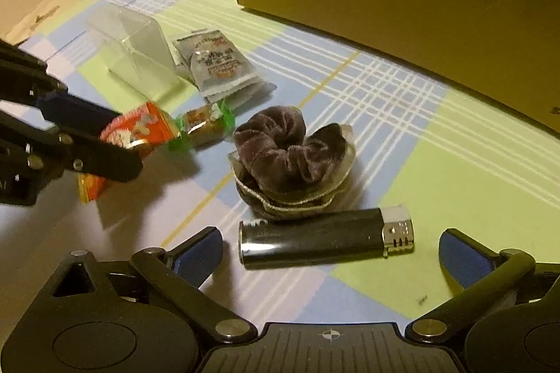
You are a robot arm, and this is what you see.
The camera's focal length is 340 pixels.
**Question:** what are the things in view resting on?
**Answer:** they're on a checked cloth with pastel colours and white lines.

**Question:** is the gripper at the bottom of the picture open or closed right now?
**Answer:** it's open, with its two fingers spread apart.

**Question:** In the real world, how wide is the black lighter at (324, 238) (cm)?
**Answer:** 2.3 cm

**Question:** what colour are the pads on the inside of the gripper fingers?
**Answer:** dark blue

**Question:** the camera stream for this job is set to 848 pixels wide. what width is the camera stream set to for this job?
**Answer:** it's set to 848 pixels wide.

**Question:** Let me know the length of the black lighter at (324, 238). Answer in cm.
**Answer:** 8.1 cm

